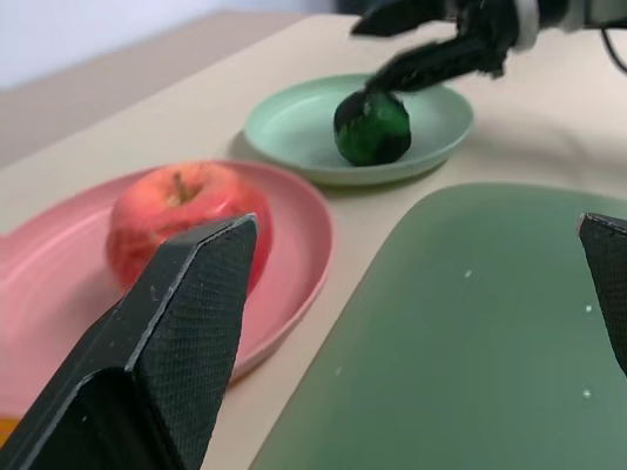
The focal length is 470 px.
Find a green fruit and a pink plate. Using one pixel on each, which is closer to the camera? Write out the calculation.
Green fruit: pixel (371, 120), depth: about 32.5 cm
Pink plate: pixel (59, 284), depth: about 25.7 cm
Compare the depths: 25.7 < 32.5
Answer: pink plate
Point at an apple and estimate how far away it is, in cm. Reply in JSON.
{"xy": [181, 196], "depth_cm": 22.3}
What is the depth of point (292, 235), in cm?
28.5
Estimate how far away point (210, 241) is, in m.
0.080
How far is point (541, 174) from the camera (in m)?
0.345
